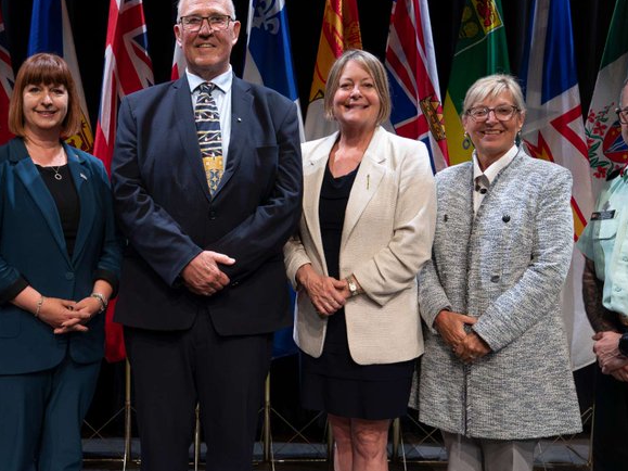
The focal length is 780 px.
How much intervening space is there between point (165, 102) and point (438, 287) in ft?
3.27

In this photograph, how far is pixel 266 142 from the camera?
237cm

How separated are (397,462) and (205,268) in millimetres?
2262

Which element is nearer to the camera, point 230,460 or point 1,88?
point 230,460

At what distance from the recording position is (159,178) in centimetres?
230

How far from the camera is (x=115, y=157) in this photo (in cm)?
232

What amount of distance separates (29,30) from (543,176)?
289 cm

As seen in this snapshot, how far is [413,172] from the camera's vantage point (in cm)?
241

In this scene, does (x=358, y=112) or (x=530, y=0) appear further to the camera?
(x=530, y=0)

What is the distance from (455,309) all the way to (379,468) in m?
0.54

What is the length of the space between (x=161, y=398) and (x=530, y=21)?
10.6 feet

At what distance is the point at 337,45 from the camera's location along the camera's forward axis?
3.97 m

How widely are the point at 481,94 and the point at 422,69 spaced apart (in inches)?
68.9

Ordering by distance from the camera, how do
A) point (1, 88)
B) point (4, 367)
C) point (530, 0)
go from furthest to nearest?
1. point (530, 0)
2. point (1, 88)
3. point (4, 367)

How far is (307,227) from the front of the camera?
2448mm

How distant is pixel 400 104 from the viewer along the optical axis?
4092 millimetres

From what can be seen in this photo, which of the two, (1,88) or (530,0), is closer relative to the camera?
(1,88)

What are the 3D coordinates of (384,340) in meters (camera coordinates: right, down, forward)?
(0.20, 0.31, 2.34)

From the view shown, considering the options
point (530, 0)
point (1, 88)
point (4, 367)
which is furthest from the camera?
point (530, 0)

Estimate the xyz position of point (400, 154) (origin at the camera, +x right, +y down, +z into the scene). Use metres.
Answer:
(0.25, -0.24, 2.43)

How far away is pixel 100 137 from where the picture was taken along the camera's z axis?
12.3 ft

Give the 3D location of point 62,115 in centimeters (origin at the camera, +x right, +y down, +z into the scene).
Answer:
(-75, -36, 228)

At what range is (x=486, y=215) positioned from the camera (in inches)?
94.0
